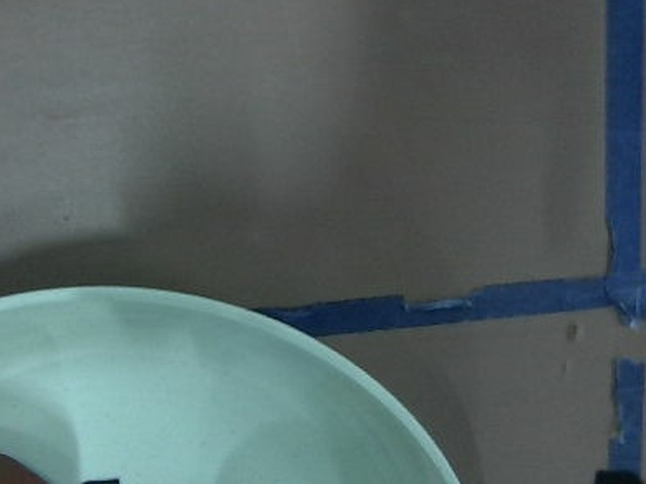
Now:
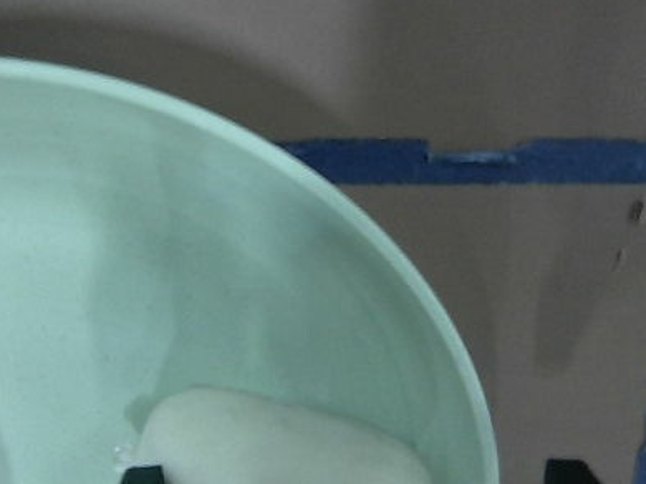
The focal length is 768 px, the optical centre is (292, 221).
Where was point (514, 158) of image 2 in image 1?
[470, 302]
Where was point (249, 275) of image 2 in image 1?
[276, 412]
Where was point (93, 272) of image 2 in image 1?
[157, 421]
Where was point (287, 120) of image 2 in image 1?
[294, 292]
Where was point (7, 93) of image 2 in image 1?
[92, 305]
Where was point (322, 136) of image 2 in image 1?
[322, 300]
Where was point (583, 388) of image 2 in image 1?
[553, 474]
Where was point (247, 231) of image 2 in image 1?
[272, 380]
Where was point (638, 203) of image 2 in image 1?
[572, 325]
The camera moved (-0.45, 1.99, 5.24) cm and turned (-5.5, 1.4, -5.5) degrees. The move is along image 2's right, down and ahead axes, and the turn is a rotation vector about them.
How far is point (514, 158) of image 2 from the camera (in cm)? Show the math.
In image 1: (470, 302)
Lens distortion: small
Without the rotation = (470, 302) rotated by (5.5, -1.4, 5.5) degrees = (444, 243)
Disparity in y = 243 - 158 = 85 px
Pixels from centre = 243 - 221 = 22 px
Depth = (focal length × move down - pixels from centre × move ahead) / disparity = (768 × 1.99 - 22 × 5.24) / 85 = (1528.32 - 115.28) / 85 = 1413.04 / 85 = 16.6 cm
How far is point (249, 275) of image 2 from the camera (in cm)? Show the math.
In image 1: (276, 412)
Lens distortion: small
Without the rotation = (276, 412) rotated by (5.5, -1.4, 5.5) degrees = (243, 332)
Disparity in y = 332 - 275 = 57 px
Pixels from centre = 332 - 221 = 111 px
Depth = (focal length × move down - pixels from centre × move ahead) / disparity = (768 × 1.99 - 111 × 5.24) / 57 = (1528.32 - 581.64) / 57 = 946.68 / 57 = 16.6 cm
